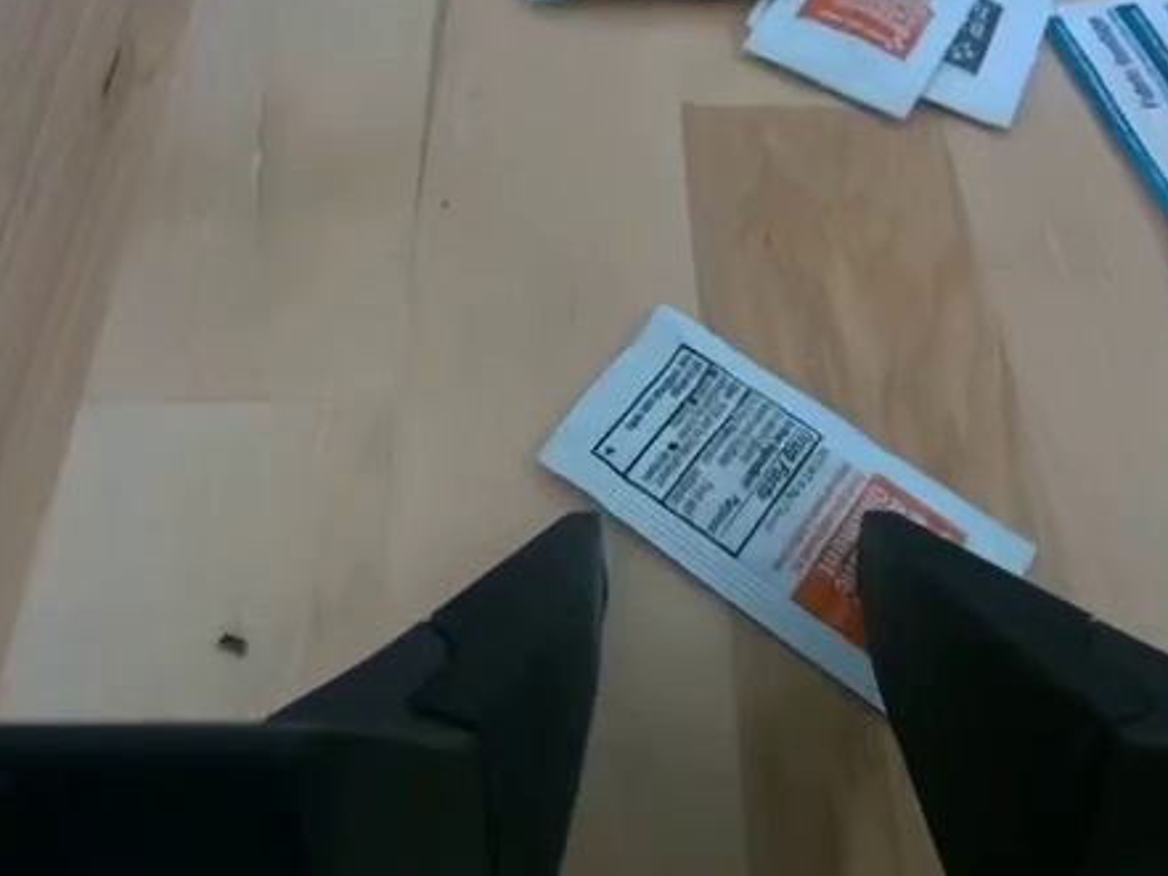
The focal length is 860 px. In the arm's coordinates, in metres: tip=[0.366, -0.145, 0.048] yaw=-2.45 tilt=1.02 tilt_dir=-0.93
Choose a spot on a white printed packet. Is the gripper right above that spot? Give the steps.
White printed packet: pixel (713, 456)
Spot straight below the gripper: (729, 581)
Offset right in the picture ≈ -0.002 m
Offset up in the picture ≈ 0.018 m
Picture right, in the arm's axes = (cos(yaw), sin(yaw)) = (cos(-2.45), sin(-2.45)) = (-0.770, -0.638)
Picture up, in the arm's axes = (-sin(yaw), cos(yaw)) = (0.638, -0.770)
Move = offset right × picture right + offset up × picture up = -0.002 × (-0.770, -0.638) + 0.018 × (0.638, -0.770) = (0.013, -0.013) m
New position = tip + move = (0.366, -0.145) + (0.013, -0.013) = (0.379, -0.158) m
Distance to move = √(0.013² + (-0.013)²) = 0.018 m
Lined up (within 0.02 m)? 0.018 < 0.02, so yes
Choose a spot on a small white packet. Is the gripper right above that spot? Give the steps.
Small white packet: pixel (859, 27)
Spot straight below the gripper: (729, 581)
Offset right in the picture ≈ 0.026 m
Offset up in the picture ≈ 0.103 m
Picture right, in the arm's axes = (cos(yaw), sin(yaw)) = (cos(-2.45), sin(-2.45)) = (-0.770, -0.638)
Picture up, in the arm's axes = (-sin(yaw), cos(yaw)) = (0.638, -0.770)
Move = offset right × picture right + offset up × picture up = 0.026 × (-0.770, -0.638) + 0.103 × (0.638, -0.770) = (0.046, -0.096) m
New position = tip + move = (0.366, -0.145) + (0.046, -0.096) = (0.412, -0.241) m
Distance to move = √(0.046² + (-0.096)²) = 0.106 m
Lined up (within 0.02 m)? 0.106 ≥ 0.02, so no
